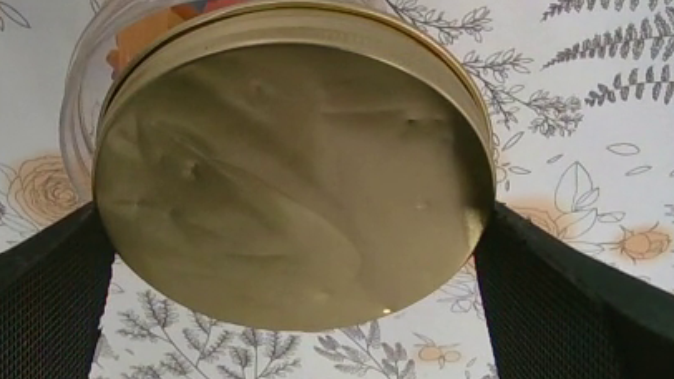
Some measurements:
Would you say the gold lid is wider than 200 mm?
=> no
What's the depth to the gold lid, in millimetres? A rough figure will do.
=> 126 mm
